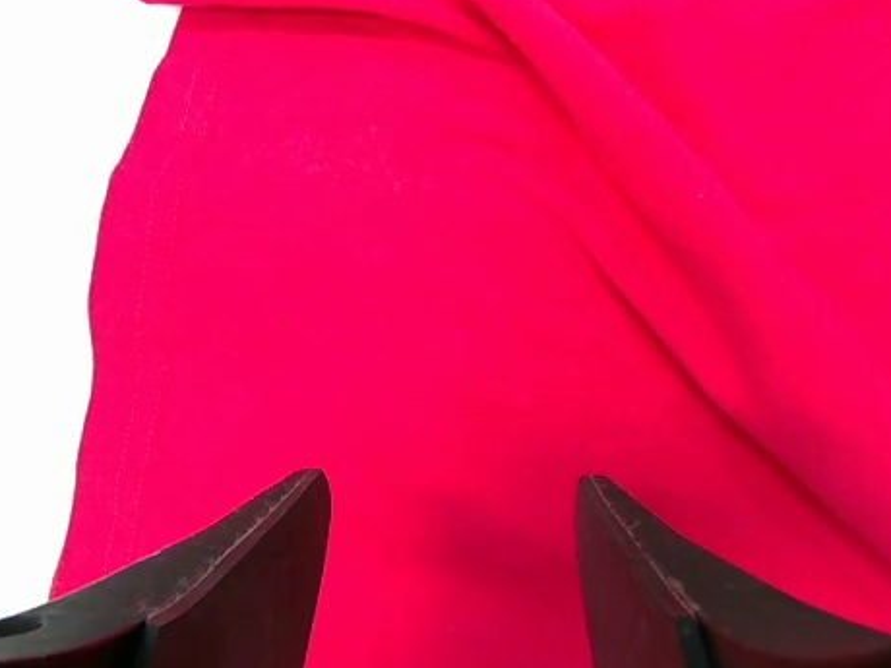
the red cloth located at (715, 217) left-right relation to gripper ... right
fingertip plane to the red cloth located at (715, 217) ... 3 inches
